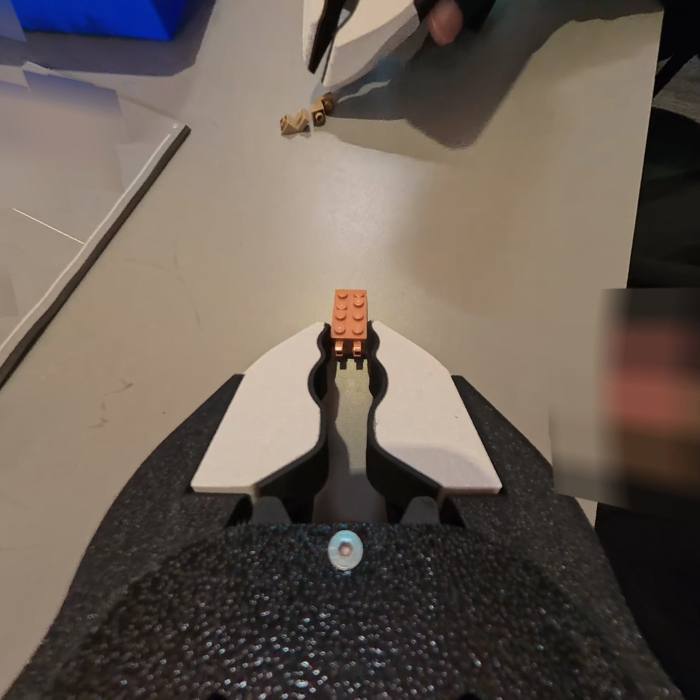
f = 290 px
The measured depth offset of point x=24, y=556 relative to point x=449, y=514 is 7 cm.
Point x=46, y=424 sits 14 cm from the camera.
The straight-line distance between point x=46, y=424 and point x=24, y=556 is 6 cm.
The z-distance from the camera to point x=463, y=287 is 15 cm.
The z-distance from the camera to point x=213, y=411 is 8 cm.
